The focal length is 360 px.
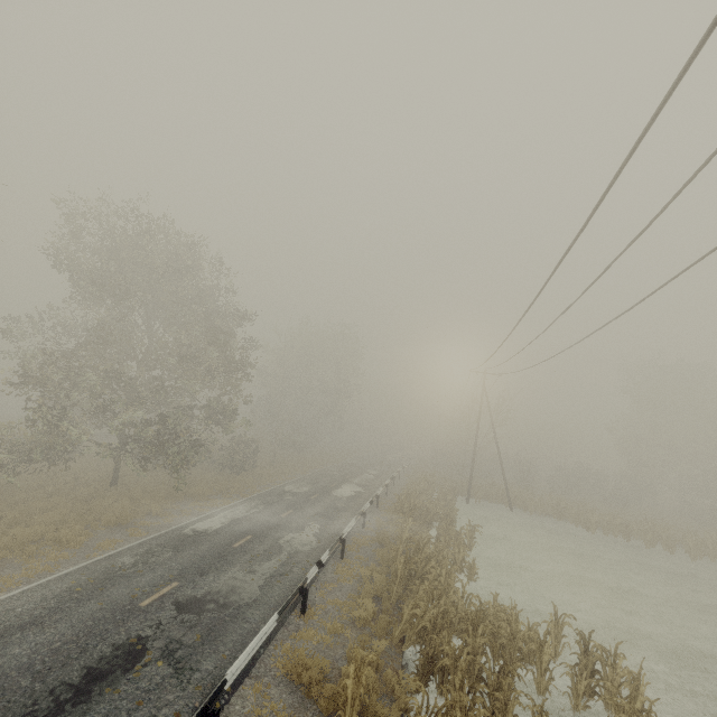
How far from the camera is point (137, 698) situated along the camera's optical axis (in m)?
7.23

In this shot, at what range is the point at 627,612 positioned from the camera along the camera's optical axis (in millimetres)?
15789

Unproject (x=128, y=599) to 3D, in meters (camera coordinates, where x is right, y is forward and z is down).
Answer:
(-6.69, 10.42, 7.02)

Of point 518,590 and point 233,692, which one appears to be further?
point 518,590

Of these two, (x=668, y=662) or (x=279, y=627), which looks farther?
(x=668, y=662)

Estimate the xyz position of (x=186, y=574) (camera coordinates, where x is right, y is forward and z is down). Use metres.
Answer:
(-5.91, 12.32, 7.41)

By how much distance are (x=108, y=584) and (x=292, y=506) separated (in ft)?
39.1

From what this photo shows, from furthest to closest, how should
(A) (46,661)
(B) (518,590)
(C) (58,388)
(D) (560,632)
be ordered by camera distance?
(C) (58,388)
(B) (518,590)
(D) (560,632)
(A) (46,661)

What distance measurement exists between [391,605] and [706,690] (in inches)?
388

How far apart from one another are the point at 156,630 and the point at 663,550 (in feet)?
105

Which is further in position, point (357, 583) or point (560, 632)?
point (357, 583)

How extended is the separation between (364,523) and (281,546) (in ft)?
20.4

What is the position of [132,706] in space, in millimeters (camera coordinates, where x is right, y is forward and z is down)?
(-4435, 7043, 6834)

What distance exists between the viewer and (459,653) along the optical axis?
856cm

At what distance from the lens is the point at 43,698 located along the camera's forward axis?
6.90 m

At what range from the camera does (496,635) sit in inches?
428

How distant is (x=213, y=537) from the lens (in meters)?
15.9

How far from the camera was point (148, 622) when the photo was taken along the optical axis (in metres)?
9.55

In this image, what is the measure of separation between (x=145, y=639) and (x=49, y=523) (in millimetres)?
10043

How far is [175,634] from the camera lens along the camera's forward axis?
9227 mm

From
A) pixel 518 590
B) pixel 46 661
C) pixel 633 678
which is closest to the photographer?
pixel 46 661

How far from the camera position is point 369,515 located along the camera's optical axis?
2348cm
